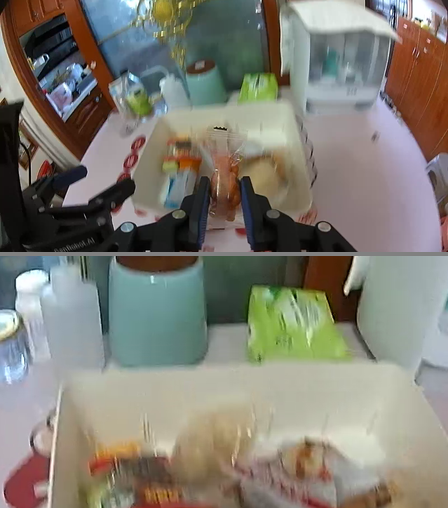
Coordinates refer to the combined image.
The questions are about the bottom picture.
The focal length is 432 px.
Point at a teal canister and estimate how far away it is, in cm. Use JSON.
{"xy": [159, 302], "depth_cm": 41.3}
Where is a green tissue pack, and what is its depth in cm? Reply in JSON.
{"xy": [292, 326], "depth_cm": 42.7}
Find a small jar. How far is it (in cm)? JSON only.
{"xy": [5, 347], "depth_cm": 44.7}
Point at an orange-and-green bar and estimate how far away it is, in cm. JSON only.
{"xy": [131, 505], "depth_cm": 30.6}
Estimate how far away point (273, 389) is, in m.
0.38
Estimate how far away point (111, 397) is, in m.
0.36
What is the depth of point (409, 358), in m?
0.41
